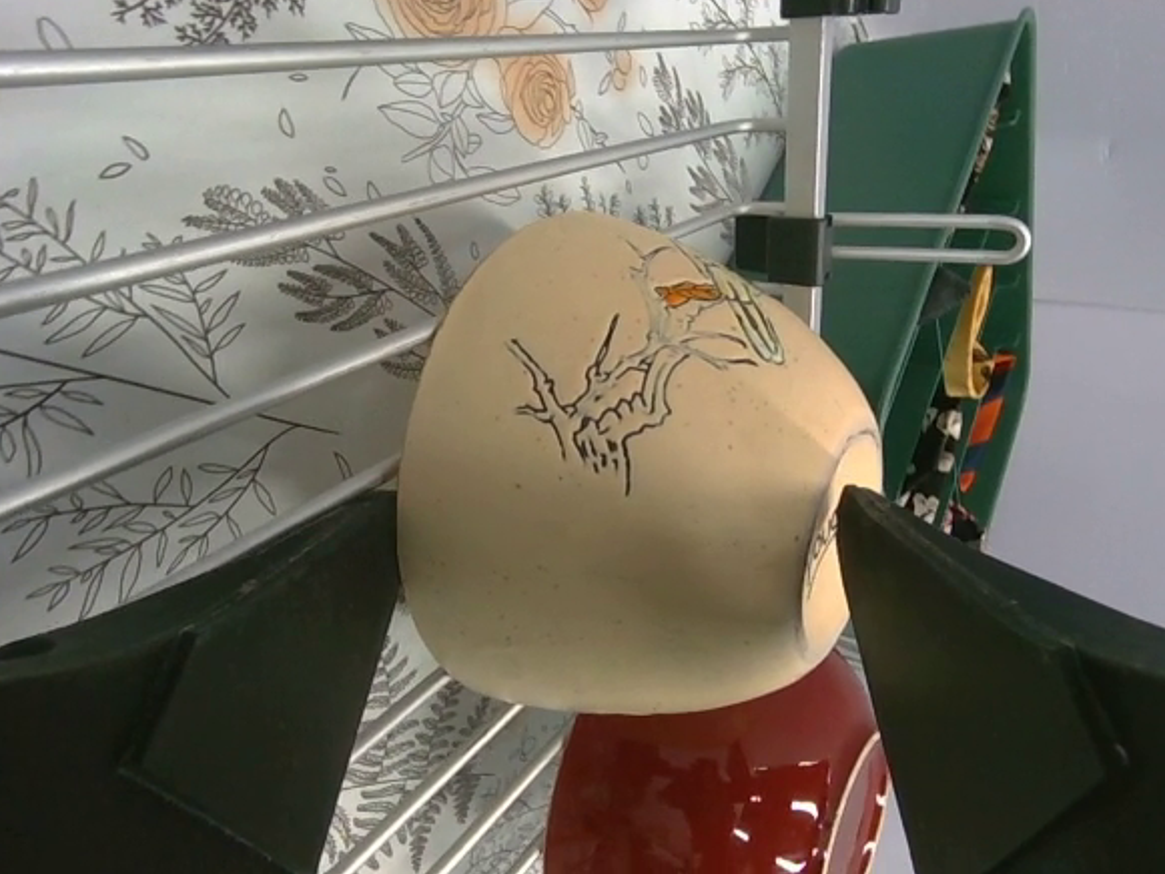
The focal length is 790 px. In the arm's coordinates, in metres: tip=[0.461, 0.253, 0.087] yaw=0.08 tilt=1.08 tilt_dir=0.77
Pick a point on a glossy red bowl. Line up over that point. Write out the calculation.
Glossy red bowl: pixel (772, 784)
Spot straight below the gripper: (617, 504)
Gap right in the picture: about 0.036 m
Gap up in the picture: about -0.081 m
Picture right, in the arm's axes = (cos(yaw), sin(yaw)) = (cos(0.08), sin(0.08)) = (0.997, 0.080)
Picture up, in the arm's axes = (-sin(yaw), cos(yaw)) = (-0.080, 0.997)
Move = gap right * picture right + gap up * picture up = 0.036 * (0.997, 0.080) + (-0.081) * (-0.080, 0.997) = (0.042, -0.078) m
Target = tip + move = (0.461, 0.253) + (0.042, -0.078) = (0.503, 0.175) m
Length of the move = sqrt(0.042^2 + (-0.078)^2) = 0.089 m
Lined up already (within 0.02 m)? 0.089 >= 0.02, so no
